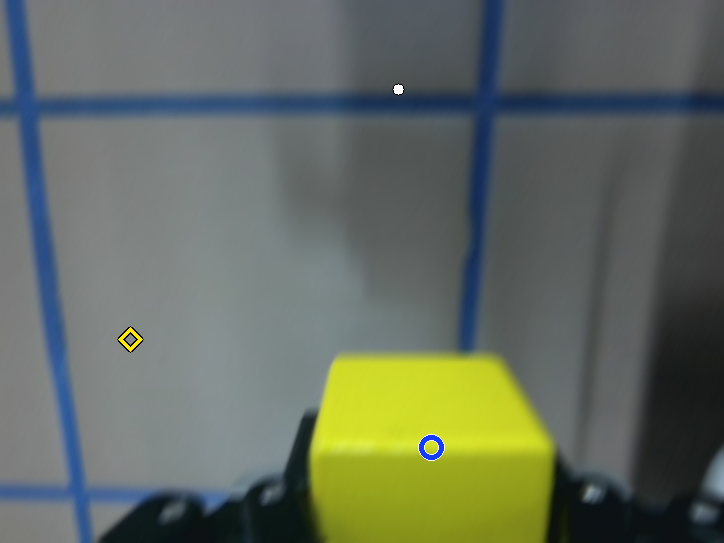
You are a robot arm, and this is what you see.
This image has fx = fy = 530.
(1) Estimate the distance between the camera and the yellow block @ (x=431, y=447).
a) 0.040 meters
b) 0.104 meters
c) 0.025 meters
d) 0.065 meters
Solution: b
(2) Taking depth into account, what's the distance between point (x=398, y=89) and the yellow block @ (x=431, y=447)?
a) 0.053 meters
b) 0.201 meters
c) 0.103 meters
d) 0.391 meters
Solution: b
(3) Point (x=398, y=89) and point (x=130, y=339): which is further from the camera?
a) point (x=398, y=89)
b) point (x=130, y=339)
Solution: b
